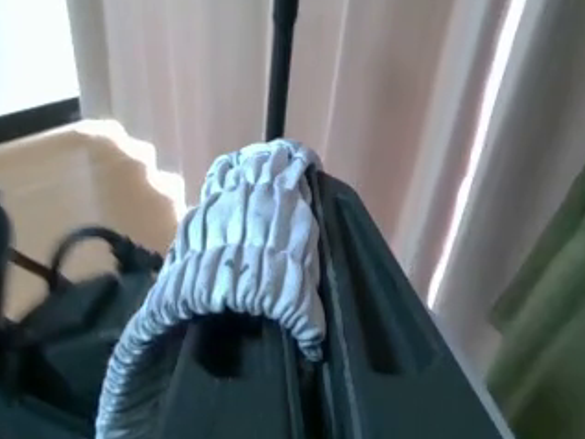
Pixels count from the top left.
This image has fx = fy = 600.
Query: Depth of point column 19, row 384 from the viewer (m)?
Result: 0.304 m
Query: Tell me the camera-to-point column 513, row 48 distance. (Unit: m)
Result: 0.570 m
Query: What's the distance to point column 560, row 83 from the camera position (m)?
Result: 0.555 m
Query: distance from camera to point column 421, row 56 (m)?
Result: 0.623 m
